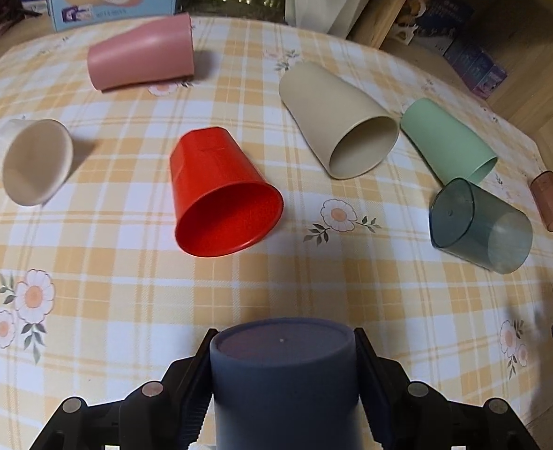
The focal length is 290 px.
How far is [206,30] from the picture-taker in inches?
13.54

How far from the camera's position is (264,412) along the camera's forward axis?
2.84 inches

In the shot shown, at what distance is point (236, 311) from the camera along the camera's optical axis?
0.174 meters

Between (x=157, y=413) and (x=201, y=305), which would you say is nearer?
(x=157, y=413)

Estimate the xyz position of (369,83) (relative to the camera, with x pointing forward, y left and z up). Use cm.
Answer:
(35.7, -12.6, 20.2)

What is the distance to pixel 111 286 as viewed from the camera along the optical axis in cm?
16.2

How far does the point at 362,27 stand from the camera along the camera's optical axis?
42.8 cm

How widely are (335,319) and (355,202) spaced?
0.102 meters

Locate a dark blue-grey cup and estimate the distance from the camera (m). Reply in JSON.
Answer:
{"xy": [286, 422], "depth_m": 0.070}

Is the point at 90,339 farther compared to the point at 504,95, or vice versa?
the point at 504,95

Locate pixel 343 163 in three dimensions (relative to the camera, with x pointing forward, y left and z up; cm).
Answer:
(25.2, -5.9, 5.6)

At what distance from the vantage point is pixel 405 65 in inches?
17.08

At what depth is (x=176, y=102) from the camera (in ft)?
0.830

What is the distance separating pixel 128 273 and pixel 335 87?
0.682 ft

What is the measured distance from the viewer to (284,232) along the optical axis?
21.0cm

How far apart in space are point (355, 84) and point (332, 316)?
30.4 cm

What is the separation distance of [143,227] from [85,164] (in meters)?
0.088

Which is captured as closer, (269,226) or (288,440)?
(288,440)
